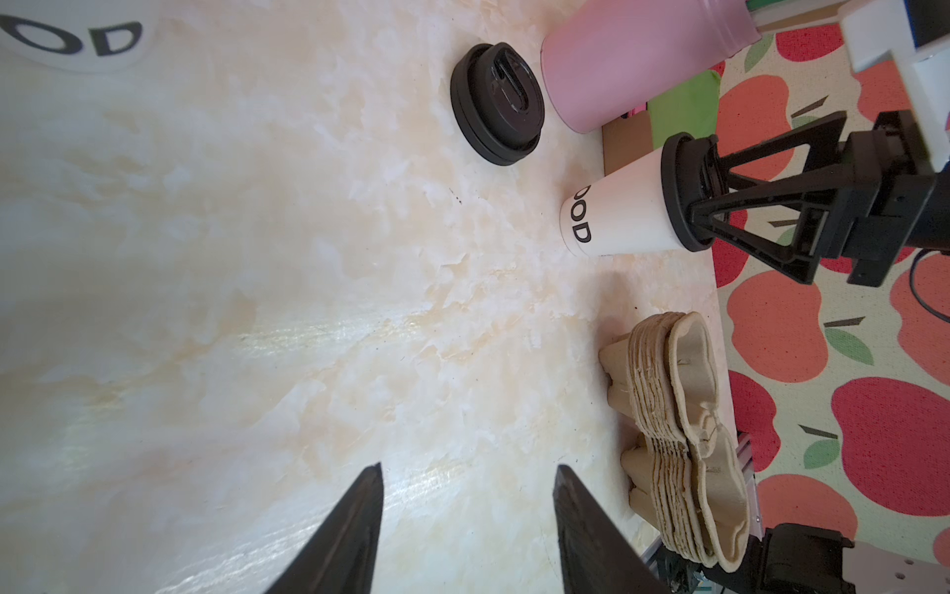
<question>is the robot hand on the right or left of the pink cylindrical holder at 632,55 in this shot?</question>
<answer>left</answer>
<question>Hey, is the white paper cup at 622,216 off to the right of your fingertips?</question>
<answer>yes</answer>
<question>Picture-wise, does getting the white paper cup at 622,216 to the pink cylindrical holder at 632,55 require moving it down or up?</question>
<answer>up</answer>
